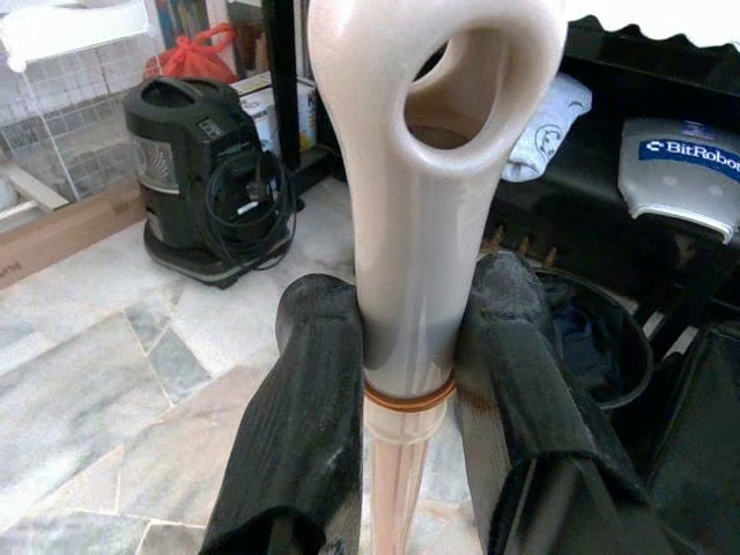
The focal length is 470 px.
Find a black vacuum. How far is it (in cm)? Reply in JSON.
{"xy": [204, 174], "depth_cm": 95.2}
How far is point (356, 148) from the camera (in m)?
0.064
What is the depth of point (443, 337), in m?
0.090
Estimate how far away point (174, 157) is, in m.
0.956
